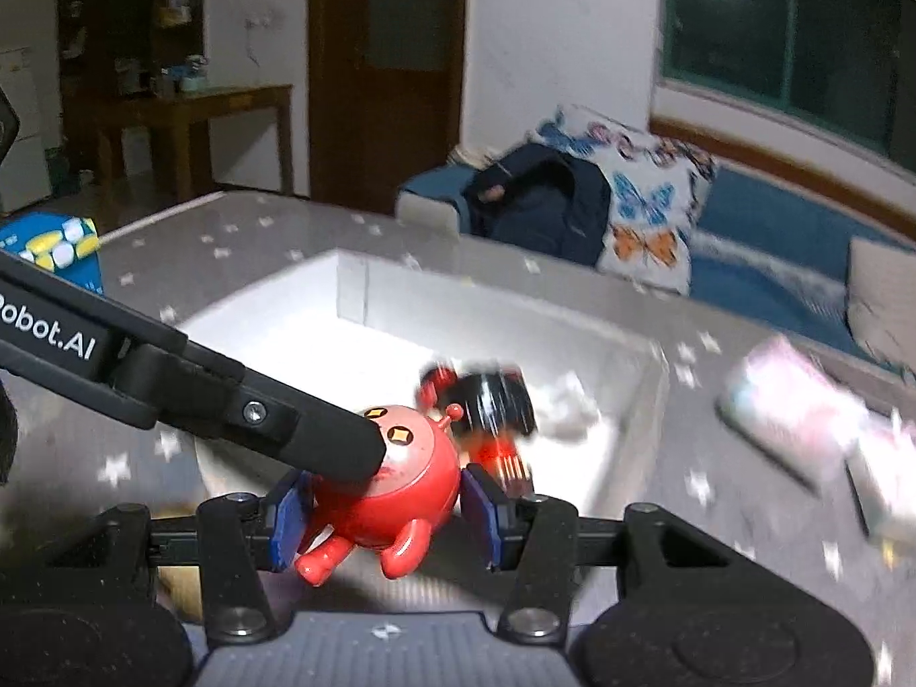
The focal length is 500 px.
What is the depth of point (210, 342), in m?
0.327
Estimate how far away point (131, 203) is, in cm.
302.9
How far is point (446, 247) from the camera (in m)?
0.640
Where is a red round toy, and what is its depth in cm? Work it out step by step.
Location: (391, 515)
Edge pixels: (313, 479), (451, 510)
Span in the image = √((451 − 313)² + (510 − 479)²) = 141 px
Physical span ≈ 3.9 cm
Depth = focal length × physical span ÷ span in the image = 500 × 3.9 ÷ 141 = 13.8 cm
